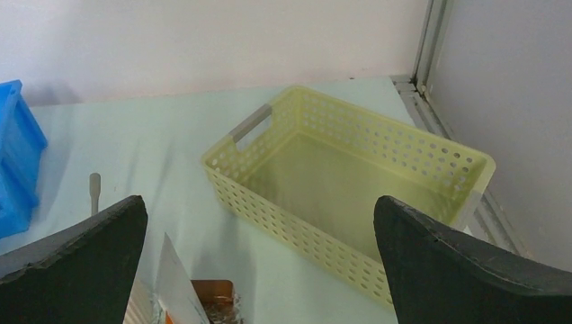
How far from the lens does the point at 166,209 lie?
518 mm

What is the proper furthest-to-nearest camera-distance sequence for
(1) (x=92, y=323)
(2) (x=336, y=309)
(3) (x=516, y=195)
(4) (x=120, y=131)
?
1. (4) (x=120, y=131)
2. (3) (x=516, y=195)
3. (2) (x=336, y=309)
4. (1) (x=92, y=323)

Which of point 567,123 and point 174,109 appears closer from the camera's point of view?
point 567,123

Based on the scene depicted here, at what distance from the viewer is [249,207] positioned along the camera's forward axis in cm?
46.8

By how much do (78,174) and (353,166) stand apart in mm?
415

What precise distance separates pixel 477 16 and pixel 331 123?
25.7 centimetres

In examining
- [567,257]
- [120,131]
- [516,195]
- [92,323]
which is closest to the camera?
[92,323]

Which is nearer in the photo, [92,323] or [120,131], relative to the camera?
[92,323]

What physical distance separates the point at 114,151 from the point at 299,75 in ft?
1.23

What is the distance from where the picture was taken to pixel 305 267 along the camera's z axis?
1.486 feet

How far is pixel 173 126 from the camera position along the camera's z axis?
0.65 meters

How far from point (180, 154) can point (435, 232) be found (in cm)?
53.1

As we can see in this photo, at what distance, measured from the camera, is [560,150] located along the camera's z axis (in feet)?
1.45

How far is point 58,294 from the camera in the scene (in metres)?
0.08

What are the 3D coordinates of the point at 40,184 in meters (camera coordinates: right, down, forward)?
(-0.372, 0.034, 0.558)

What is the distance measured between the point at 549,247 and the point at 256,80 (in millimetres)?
535

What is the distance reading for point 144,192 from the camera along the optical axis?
21.30 inches

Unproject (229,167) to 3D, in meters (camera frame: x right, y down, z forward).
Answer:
(-0.077, 0.008, 0.521)

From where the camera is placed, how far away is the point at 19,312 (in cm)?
6.8

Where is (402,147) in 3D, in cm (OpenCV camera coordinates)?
(15.7, -2.0, 53.8)

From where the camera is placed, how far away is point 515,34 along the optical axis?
49.5cm

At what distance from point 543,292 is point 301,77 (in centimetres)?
72.8

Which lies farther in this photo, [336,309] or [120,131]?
[120,131]
